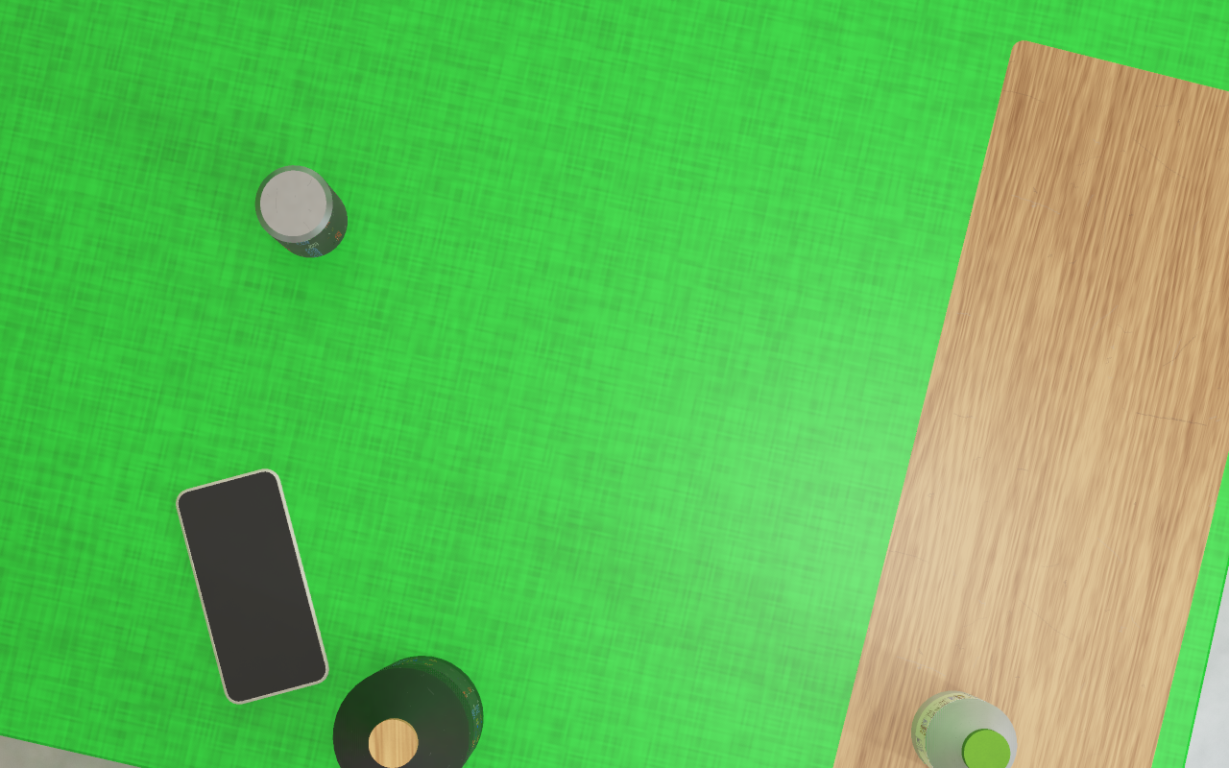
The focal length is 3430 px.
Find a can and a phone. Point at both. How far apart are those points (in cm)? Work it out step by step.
Can: pixel (301, 211), depth ≈ 232.7 cm
Phone: pixel (252, 586), depth ≈ 244.2 cm
Offset in the image plane ≈ 26.5 cm
Depth offset = 244.2 - 232.7 = 11.5 cm
Distance = sqrt(offset in the image plane^2 + depth offset^2) = sqrt(26.5^2 + 11.5^2) = 28.9 cm
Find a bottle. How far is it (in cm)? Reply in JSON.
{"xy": [962, 732], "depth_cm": 225.8}
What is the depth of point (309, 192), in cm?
232.8
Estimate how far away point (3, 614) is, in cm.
245.0
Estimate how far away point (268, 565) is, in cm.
244.3
